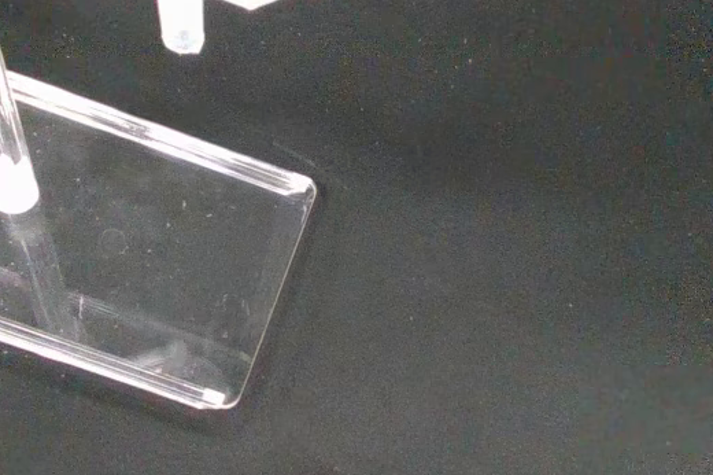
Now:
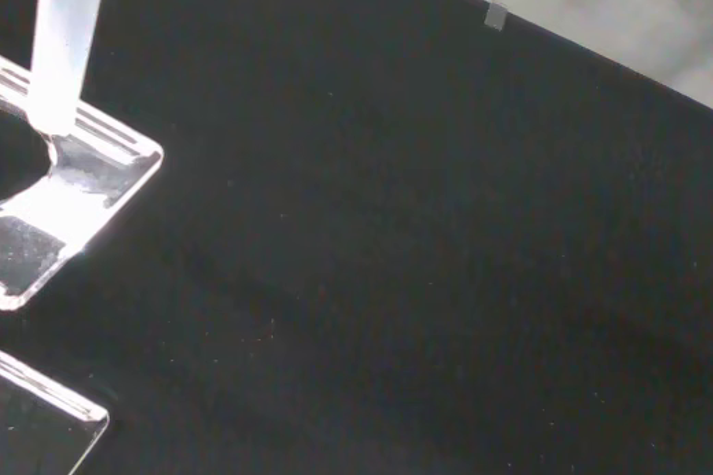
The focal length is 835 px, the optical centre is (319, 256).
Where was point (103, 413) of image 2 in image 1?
[306, 183]
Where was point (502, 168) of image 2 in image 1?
out of view
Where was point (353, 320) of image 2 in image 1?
[561, 25]
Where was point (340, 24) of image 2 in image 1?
out of view
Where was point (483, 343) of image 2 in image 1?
out of view
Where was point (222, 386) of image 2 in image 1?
[430, 130]
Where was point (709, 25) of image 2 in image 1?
out of view
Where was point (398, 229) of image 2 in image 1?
out of view
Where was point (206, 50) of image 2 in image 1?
out of view
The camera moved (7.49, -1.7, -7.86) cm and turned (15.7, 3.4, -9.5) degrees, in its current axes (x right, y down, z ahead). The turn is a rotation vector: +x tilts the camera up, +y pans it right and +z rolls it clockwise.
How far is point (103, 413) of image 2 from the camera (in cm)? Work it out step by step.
Match in image 1: (306, 183)
Lens distortion: small
With the camera's turn undone = (306, 183) rotated by (-15.7, -3.4, 9.5) degrees = (249, 408)
Shift in x = 249 - 103 = 146 px
Pixels from centre = 249 - 319 = -70 px
Depth = (focal length * move right - pixels from centre * move ahead) / shift = (835 * 7.49 - (-70) * (-7.86)) / 146 = (6254.15 - 550.2) / 146 = 5703.95 / 146 = 39.1 cm
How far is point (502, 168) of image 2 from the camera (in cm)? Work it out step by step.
Match in image 1: out of view, so can't triangulate
Estimated depth ~ 62.4 cm
